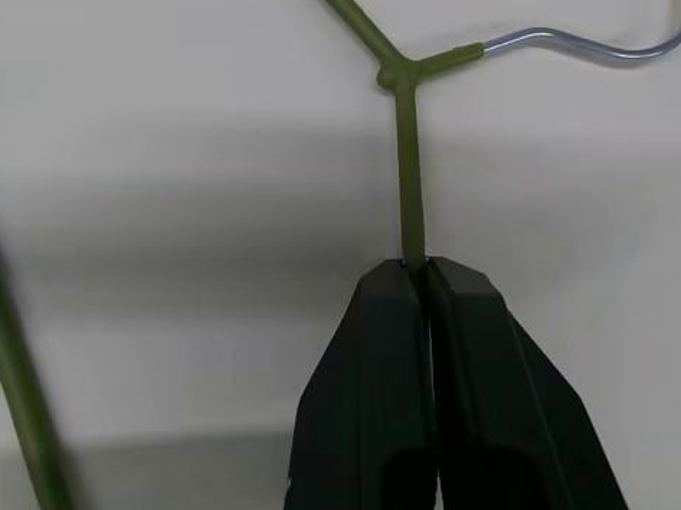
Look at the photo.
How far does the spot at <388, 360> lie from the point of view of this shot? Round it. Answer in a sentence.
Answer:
The z-distance from the camera to the spot at <388, 360> is 3 in.
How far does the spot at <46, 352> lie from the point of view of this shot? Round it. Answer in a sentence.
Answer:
The z-distance from the camera to the spot at <46, 352> is 4 in.
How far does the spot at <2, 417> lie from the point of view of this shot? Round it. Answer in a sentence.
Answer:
The z-distance from the camera to the spot at <2, 417> is 4 in.
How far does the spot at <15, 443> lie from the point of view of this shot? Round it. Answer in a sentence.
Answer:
The z-distance from the camera to the spot at <15, 443> is 4 in.
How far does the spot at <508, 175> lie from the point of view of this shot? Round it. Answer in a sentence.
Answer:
The z-distance from the camera to the spot at <508, 175> is 4 in.
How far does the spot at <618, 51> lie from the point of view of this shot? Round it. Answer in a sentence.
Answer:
The z-distance from the camera to the spot at <618, 51> is 5 in.
